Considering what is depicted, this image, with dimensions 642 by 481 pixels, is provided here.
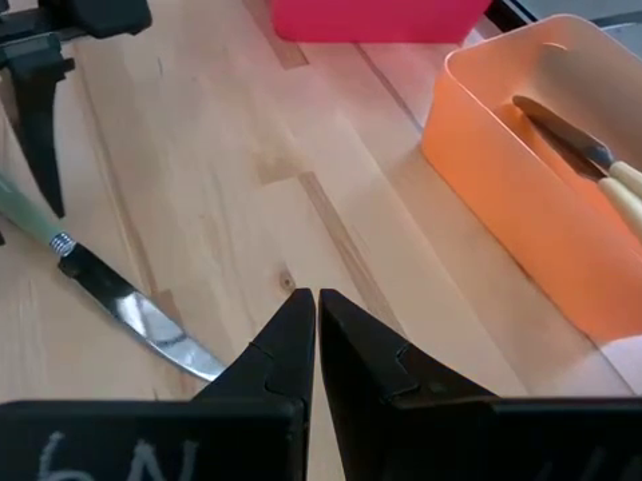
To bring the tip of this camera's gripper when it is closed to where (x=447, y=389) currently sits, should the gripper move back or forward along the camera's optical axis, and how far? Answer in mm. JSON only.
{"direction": "back", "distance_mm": 46}

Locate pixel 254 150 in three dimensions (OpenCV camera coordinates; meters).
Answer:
(-0.045, -0.060, 0.288)

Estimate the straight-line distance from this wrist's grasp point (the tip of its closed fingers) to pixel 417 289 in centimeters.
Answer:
15.7

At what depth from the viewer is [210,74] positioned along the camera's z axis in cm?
31.7

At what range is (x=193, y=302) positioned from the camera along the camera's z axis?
0.229 metres

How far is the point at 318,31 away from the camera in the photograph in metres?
0.345

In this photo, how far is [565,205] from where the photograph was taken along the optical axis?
0.747 ft

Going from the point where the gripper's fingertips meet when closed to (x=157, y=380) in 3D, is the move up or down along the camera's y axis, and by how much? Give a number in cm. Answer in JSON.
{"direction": "down", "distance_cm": 5.0}

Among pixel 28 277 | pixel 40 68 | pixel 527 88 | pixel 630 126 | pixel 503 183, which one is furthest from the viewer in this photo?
pixel 527 88

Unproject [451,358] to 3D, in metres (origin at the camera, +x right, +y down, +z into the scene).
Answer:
(0.069, 0.063, 0.240)

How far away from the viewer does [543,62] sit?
31.9 cm

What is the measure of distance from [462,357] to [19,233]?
0.833 ft

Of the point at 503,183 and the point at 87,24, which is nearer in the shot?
the point at 87,24

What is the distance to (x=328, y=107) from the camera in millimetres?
319

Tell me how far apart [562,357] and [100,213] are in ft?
0.896

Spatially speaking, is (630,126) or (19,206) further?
(630,126)

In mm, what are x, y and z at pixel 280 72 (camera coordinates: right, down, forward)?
(-31, -127, 330)

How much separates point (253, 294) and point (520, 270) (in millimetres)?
162

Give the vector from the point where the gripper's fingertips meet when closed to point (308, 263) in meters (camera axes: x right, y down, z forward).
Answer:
(-0.008, -0.005, 0.143)

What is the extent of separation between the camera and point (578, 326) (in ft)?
0.852

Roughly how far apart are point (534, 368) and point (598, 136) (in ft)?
0.586

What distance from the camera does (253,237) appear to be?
255 mm

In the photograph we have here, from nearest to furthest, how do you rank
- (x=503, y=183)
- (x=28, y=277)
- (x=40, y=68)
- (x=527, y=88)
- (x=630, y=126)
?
1. (x=40, y=68)
2. (x=28, y=277)
3. (x=503, y=183)
4. (x=630, y=126)
5. (x=527, y=88)

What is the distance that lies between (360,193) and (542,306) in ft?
0.411

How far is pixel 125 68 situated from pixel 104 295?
7.10 inches

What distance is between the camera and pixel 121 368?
0.207 metres

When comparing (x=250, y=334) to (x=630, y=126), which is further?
(x=630, y=126)
